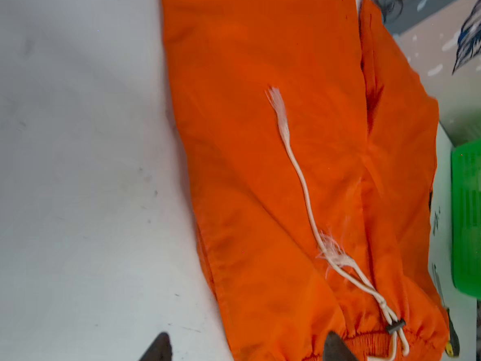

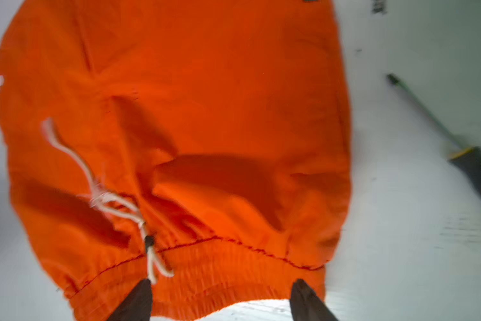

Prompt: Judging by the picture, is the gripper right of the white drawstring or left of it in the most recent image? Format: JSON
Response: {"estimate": "right"}

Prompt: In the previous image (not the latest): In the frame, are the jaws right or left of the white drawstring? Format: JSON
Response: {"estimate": "left"}

